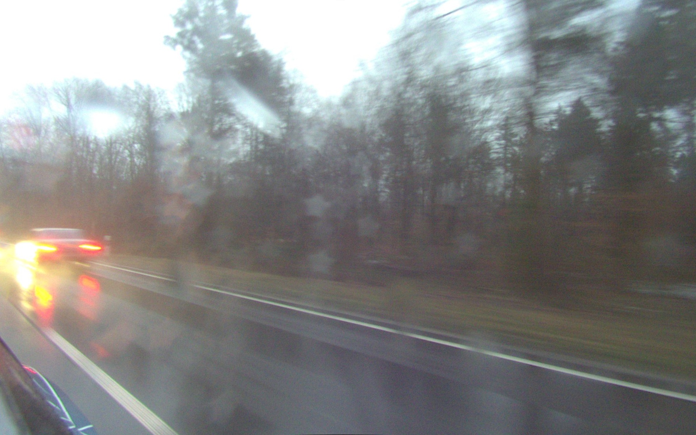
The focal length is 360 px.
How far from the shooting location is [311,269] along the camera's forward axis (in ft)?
45.4

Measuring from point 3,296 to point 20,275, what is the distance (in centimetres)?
430

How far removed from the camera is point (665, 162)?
11920mm

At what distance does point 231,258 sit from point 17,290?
912 cm

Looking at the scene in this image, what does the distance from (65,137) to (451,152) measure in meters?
62.2

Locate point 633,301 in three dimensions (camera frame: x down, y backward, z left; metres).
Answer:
(2.67, -11.71, -9.43)

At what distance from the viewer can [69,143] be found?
2154 inches

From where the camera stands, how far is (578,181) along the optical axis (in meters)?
14.2

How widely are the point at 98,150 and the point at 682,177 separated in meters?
64.3

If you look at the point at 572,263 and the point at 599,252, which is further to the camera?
the point at 572,263

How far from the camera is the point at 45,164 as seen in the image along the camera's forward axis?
183 feet

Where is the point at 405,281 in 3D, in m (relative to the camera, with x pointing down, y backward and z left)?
(2.78, -15.82, -2.77)

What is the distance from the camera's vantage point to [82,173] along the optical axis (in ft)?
146

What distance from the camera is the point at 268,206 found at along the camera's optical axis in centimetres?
2374

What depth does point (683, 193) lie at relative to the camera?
11643 millimetres

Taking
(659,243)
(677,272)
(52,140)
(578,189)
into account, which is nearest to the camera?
(659,243)

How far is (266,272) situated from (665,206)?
14.6 m

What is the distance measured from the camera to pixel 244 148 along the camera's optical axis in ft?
95.7

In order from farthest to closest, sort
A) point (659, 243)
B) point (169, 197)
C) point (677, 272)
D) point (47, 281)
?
point (169, 197) → point (677, 272) → point (659, 243) → point (47, 281)

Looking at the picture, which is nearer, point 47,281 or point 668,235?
point 47,281

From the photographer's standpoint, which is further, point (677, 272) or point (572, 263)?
point (677, 272)

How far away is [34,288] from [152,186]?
25.6 metres

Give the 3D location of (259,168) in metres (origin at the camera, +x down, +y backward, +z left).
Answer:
(-2.81, -22.04, 5.06)
